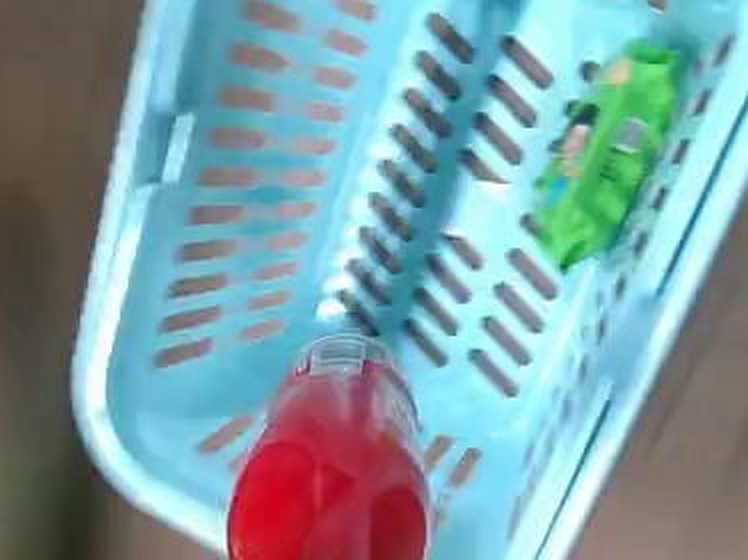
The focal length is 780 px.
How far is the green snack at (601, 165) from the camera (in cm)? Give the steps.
Physical span ≈ 11.5 cm
Opposite edges: (552, 258), (666, 45)
Span in pixels = √((666 - 552)² + (258 - 45)²) = 242 px
Depth = focal length × physical span / span in pixels = 780 × 11.5 / 242 = 37.1 cm
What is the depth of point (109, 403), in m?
0.364
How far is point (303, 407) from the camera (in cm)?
19.4
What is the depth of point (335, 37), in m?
0.405
